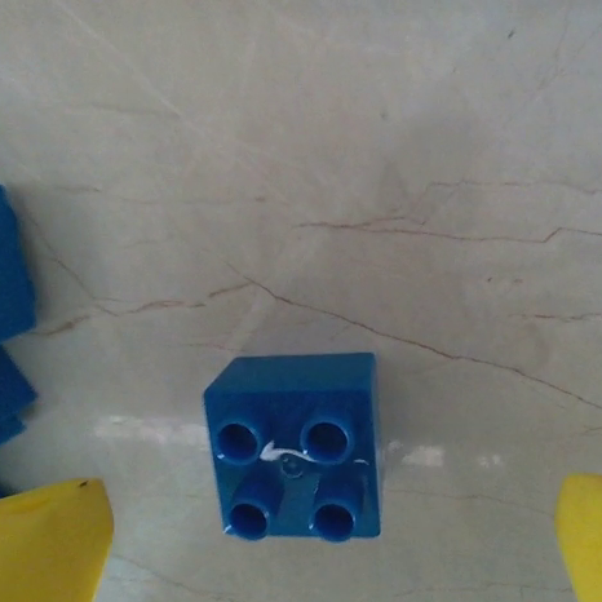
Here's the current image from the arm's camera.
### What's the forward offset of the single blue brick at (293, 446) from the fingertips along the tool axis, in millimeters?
6 mm

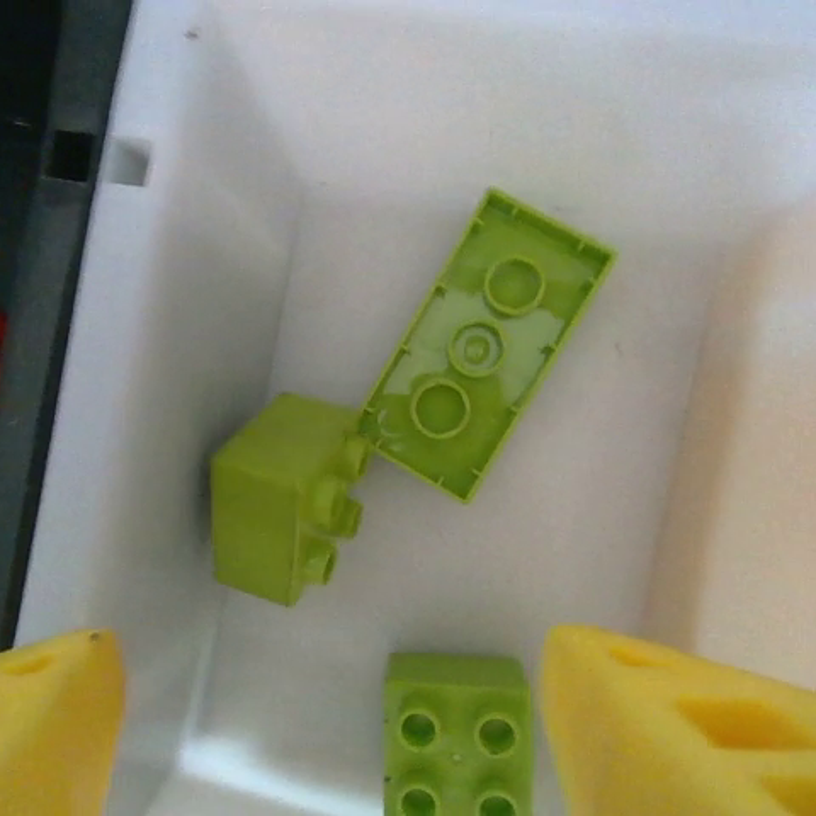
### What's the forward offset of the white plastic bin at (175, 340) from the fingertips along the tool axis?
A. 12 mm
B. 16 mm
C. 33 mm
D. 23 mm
C.

